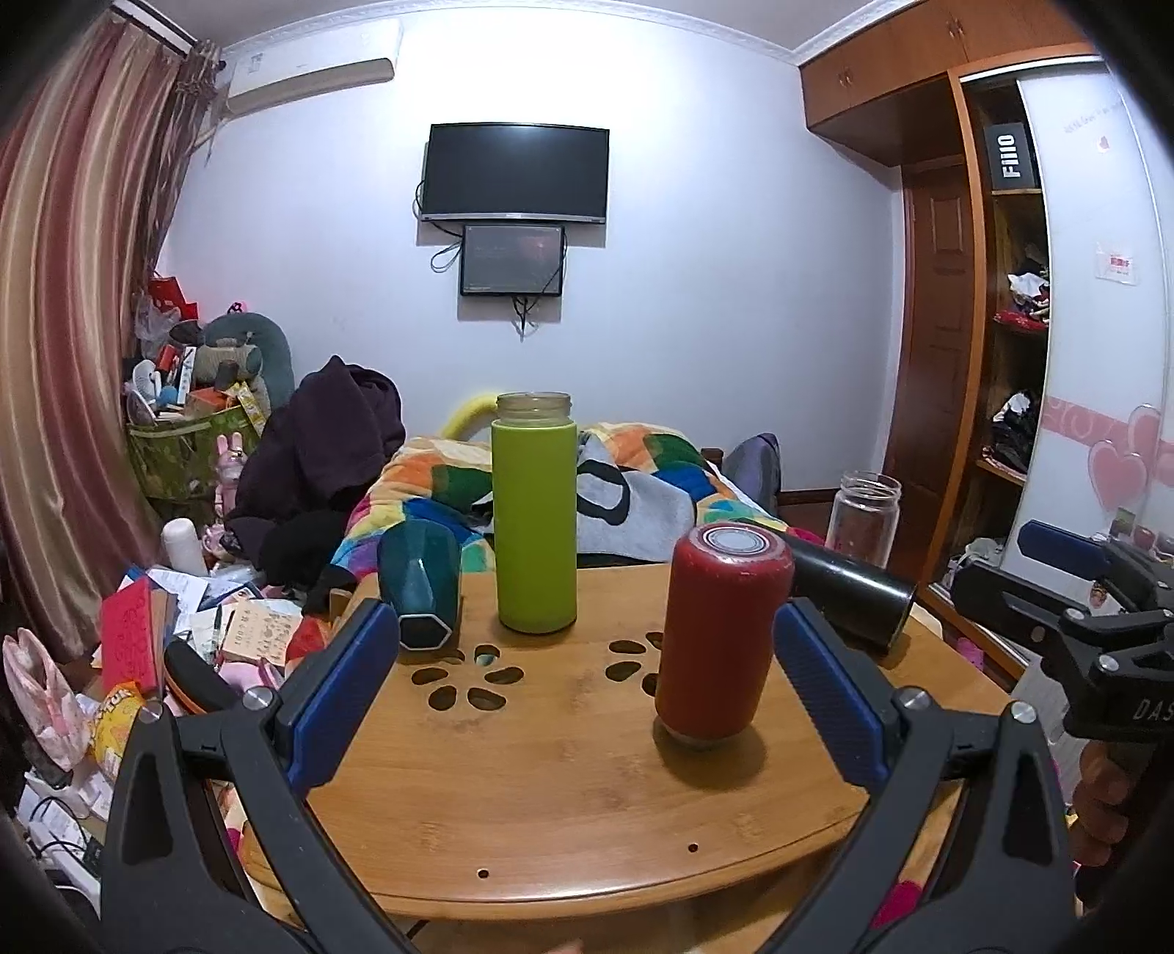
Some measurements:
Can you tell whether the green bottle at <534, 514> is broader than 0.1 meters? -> No
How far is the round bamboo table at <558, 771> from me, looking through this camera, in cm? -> It's 21 centimeters away.
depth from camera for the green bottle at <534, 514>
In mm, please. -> Somewhere near 315 millimeters.
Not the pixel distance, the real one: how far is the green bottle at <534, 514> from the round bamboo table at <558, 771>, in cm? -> That's roughly 17 centimeters.
